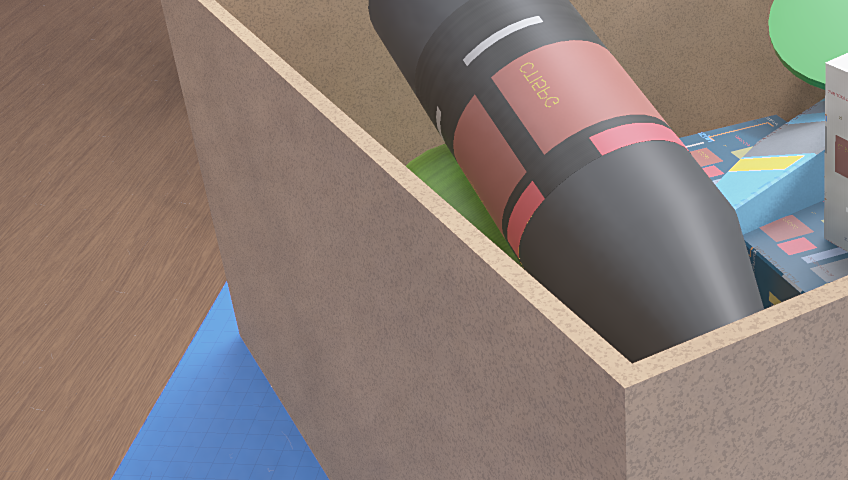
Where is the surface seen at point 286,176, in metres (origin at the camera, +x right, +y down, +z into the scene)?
(-0.040, -0.018, 0.323)

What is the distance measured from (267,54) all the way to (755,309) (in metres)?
0.149

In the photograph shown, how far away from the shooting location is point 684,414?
17.8 centimetres

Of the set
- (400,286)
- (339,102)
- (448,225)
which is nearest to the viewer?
(448,225)

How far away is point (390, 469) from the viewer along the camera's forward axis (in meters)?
0.319

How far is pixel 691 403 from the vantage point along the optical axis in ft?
0.581

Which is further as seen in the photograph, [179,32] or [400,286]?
[179,32]

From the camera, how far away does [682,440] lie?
0.591 feet

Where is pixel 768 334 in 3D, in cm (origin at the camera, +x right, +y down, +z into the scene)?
(5.5, 1.5, 17.8)

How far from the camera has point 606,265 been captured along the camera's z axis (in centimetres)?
30.0

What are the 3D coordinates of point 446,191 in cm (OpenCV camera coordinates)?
(0.8, -1.6, 37.9)

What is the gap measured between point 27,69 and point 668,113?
3.199 metres

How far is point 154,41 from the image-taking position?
11.523 feet

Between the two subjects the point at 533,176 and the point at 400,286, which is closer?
the point at 400,286

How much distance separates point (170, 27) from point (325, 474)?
0.175m

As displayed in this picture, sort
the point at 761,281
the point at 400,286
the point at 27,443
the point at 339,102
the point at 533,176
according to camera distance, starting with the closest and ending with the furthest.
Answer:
the point at 400,286 → the point at 533,176 → the point at 761,281 → the point at 339,102 → the point at 27,443

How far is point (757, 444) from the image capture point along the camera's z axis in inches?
7.46

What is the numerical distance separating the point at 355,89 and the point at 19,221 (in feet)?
7.445

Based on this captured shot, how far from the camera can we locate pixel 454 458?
0.259m

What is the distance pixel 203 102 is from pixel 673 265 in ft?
0.621

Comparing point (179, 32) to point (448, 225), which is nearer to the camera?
point (448, 225)

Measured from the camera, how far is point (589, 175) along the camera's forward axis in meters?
0.309

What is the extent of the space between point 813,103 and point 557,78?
30.5 centimetres
